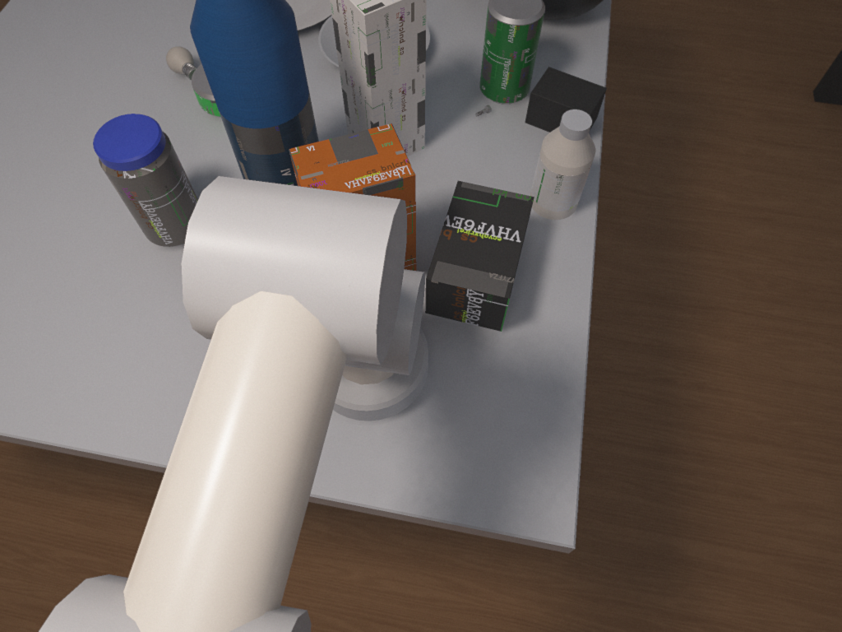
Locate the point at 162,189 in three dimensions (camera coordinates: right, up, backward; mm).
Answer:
(-258, 126, -619)

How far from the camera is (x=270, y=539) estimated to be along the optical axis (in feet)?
0.884

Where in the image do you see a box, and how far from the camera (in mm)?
(478, 255), 608 mm

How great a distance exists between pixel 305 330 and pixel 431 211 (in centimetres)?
45.2

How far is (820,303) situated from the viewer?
61.53 inches

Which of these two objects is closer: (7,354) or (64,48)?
(7,354)

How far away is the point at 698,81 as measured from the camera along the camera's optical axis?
77.10 inches

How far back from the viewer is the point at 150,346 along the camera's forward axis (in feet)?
2.085

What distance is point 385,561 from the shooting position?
126.3 cm

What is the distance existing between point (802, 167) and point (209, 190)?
1.937m

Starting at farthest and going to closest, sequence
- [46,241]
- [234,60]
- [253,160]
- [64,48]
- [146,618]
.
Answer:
[64,48]
[46,241]
[253,160]
[234,60]
[146,618]

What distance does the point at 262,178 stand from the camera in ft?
2.076

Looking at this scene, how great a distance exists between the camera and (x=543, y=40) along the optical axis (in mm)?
869

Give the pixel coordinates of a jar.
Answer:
[147,176]

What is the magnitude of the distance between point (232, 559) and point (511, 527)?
343mm

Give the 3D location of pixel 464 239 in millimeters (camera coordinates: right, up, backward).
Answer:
(44, 76, -618)

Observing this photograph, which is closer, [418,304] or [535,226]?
[418,304]

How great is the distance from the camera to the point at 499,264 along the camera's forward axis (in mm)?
603

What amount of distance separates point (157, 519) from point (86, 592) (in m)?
0.041
